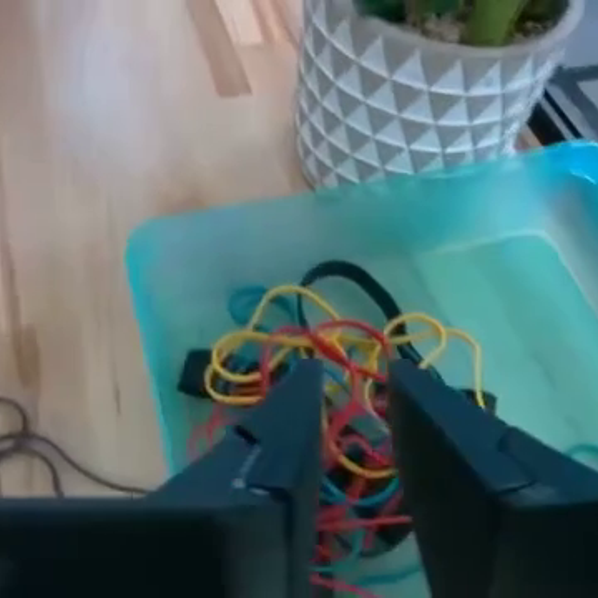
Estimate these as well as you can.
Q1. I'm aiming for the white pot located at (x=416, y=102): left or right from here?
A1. right

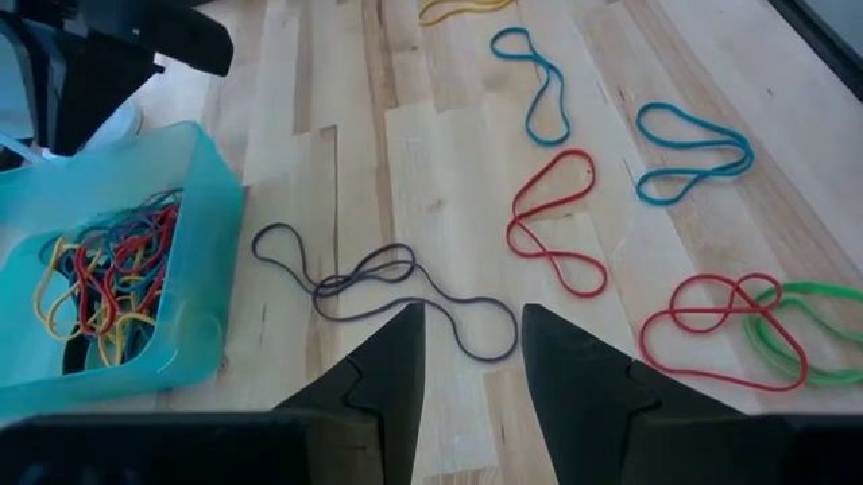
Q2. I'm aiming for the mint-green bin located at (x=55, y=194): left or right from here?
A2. left

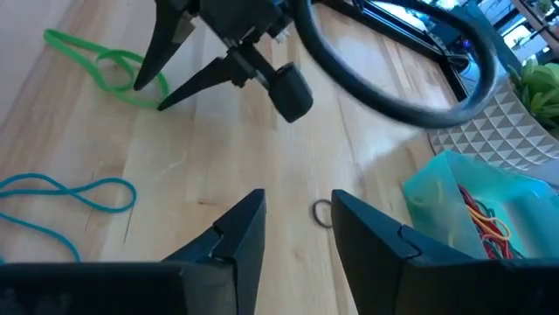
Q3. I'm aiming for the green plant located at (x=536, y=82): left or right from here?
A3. right

